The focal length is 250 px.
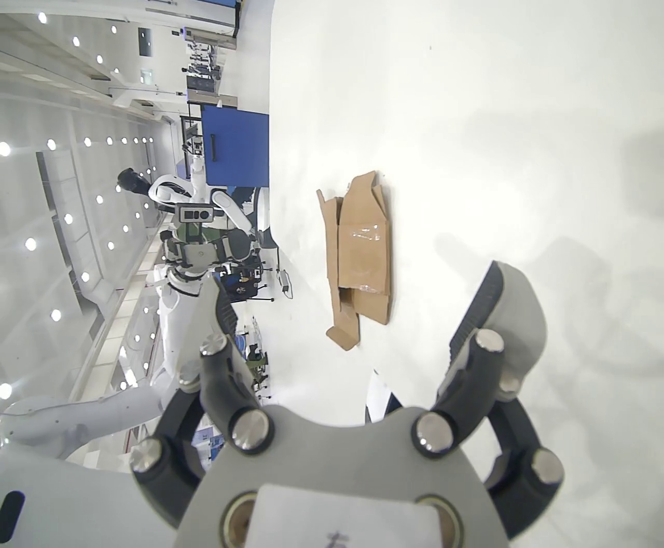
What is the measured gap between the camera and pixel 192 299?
494 mm

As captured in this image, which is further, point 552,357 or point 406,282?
point 406,282

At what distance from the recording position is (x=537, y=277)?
142mm

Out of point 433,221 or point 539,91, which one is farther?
point 433,221

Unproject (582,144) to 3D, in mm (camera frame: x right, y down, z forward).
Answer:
(119, -58, 119)

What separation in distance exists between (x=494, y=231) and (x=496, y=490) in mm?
143

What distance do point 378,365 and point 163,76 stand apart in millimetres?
7220

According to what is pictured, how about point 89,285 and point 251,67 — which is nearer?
point 251,67

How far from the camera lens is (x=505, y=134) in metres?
0.152

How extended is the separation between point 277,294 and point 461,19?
11.932 ft

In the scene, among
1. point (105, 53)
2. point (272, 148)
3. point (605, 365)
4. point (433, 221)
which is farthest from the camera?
point (105, 53)

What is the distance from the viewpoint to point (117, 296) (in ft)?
17.053

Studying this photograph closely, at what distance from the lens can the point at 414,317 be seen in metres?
0.232

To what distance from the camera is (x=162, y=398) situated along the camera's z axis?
559mm

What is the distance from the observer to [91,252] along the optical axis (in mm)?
4766

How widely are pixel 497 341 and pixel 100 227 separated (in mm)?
7246

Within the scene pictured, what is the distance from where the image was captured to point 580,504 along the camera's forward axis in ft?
0.404

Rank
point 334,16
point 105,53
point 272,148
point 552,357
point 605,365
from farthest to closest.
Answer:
point 105,53 → point 272,148 → point 334,16 → point 552,357 → point 605,365

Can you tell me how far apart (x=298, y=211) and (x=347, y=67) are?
255 millimetres

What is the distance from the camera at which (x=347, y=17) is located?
29.5cm

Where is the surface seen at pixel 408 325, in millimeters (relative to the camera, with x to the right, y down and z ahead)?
(66, 62, 241)

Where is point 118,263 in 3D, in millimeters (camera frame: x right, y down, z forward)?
(-5156, 50, 5450)

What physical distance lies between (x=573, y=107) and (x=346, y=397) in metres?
2.126
